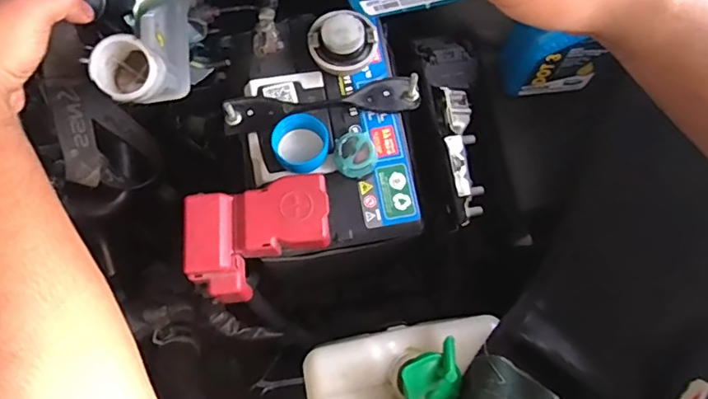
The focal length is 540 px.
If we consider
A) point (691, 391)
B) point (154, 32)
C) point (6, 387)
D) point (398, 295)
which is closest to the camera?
point (6, 387)

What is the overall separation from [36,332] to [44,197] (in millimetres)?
95

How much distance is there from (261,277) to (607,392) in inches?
11.22

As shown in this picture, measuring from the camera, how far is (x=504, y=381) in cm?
35.1

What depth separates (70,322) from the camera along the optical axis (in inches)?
9.77

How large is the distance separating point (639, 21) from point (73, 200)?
451 mm

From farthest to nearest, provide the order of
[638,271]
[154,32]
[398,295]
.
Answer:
[398,295]
[154,32]
[638,271]

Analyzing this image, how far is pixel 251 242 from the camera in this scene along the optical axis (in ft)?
1.158

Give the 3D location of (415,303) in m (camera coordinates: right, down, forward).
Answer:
(0.064, 0.109, 0.559)

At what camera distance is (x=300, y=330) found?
1.704ft

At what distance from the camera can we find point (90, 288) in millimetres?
275

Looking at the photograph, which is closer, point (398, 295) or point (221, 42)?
point (398, 295)

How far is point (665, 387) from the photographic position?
0.340m

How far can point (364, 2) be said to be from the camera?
1.078 ft

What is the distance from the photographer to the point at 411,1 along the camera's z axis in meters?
0.328

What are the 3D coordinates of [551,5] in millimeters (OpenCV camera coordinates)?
(93, -92, 254)

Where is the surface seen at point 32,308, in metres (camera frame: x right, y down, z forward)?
(-0.146, 0.049, 0.243)

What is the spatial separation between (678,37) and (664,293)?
0.193m

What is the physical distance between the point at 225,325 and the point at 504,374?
25.6 centimetres

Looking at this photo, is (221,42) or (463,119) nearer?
(463,119)

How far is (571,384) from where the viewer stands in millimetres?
370

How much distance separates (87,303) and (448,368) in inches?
8.94

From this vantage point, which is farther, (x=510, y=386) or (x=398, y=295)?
(x=398, y=295)
